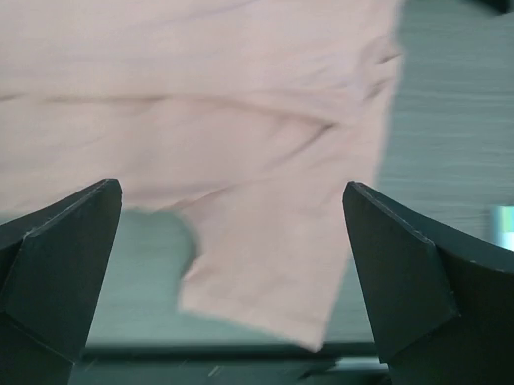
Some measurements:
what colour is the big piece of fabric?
the fabric is a pale pink.
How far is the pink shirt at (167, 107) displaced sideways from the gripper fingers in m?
left by 0.077
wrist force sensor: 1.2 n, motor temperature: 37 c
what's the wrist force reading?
the wrist force sensor reads 1.2 n.
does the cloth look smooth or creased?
it looks creased, with a few folds running across it.
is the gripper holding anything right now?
no, nothing
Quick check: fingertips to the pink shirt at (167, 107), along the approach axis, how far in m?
0.229
